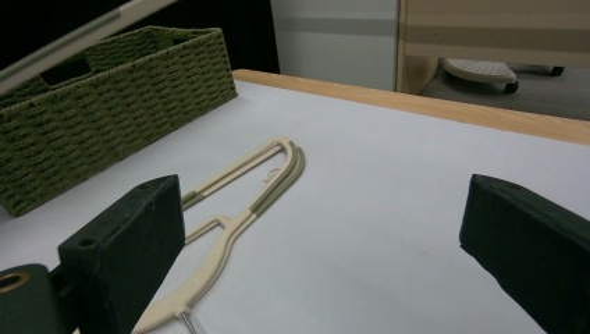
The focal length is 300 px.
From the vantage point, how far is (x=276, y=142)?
40.5cm

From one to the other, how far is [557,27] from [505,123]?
1.003 metres

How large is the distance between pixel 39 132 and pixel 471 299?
0.477 m

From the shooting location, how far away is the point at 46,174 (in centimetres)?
37.7

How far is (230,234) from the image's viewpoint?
0.951 ft

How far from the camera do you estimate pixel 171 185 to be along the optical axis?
0.277 ft

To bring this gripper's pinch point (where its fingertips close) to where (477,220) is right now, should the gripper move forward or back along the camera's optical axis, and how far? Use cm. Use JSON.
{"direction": "back", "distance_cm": 2.9}

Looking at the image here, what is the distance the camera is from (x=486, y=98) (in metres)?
1.612

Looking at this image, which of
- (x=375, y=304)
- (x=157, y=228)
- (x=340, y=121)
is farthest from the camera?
(x=340, y=121)

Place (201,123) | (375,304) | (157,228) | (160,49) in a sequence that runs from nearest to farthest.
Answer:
(157,228) < (375,304) < (201,123) < (160,49)

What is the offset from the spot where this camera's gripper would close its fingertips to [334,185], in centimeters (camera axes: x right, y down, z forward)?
(3.5, 1.4, 21.8)

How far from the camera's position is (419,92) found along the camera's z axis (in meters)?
1.766

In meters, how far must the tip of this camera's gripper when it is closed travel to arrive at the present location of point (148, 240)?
0.060

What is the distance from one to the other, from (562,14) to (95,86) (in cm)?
140.0

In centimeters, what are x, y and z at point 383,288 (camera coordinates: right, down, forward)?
(6.8, 9.3, 22.9)

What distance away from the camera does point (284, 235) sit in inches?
11.25

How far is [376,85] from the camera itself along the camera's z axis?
158.7cm

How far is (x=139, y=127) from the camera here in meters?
0.450

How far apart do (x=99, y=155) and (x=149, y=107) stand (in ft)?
0.318

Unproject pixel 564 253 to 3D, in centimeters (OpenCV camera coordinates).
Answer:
(5.4, 1.7, 6.0)

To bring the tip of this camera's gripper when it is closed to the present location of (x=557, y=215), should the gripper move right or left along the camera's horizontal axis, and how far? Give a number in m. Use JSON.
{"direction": "right", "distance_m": 0.048}

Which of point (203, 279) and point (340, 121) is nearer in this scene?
point (203, 279)

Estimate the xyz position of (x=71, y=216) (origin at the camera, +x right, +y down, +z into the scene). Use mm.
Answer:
(-265, 59, 357)

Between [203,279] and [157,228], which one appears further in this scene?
[203,279]

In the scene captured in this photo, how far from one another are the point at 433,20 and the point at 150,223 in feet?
4.955

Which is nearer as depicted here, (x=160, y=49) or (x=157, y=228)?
(x=157, y=228)

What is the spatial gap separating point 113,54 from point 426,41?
125.7 centimetres
